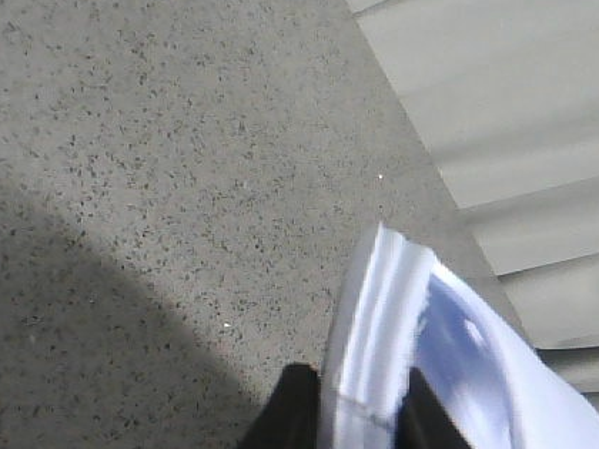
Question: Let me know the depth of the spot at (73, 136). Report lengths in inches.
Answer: around 11.2 in

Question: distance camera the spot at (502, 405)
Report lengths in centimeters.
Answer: around 14.7 cm

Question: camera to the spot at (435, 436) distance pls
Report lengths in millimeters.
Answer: around 89 mm

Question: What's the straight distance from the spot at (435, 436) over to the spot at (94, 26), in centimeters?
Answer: around 26.6 cm

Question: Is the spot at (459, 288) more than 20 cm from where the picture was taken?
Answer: nope

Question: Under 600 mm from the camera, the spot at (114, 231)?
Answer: yep

